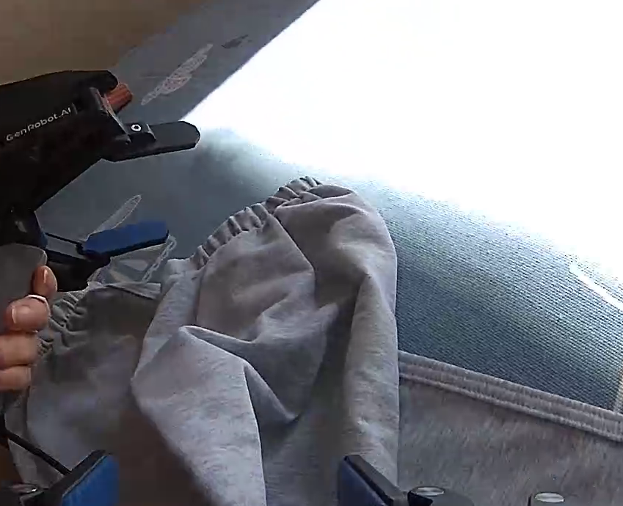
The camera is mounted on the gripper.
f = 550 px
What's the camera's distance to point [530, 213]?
10.8 inches.
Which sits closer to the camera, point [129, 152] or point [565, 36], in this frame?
Point [129, 152], by the look of it.
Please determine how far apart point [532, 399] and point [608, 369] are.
Just about 1.5 inches.
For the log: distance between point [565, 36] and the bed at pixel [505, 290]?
Estimated: 10.0 inches.
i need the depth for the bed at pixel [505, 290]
Around 9.8 inches.
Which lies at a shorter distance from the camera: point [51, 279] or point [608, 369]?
Point [608, 369] is nearer.
